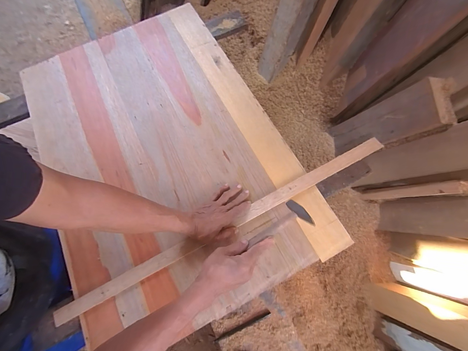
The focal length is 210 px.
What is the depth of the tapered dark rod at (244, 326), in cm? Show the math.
Opposite edges: (214, 341), (270, 311)
Physical span: about 15.4 cm
Span in the image = sqrt((270 - 214)^2 + (341 - 311)^2) = 64 px
Depth = focal length * physical span / span in the image = 210 * 15.4 / 64 = 50.5 cm
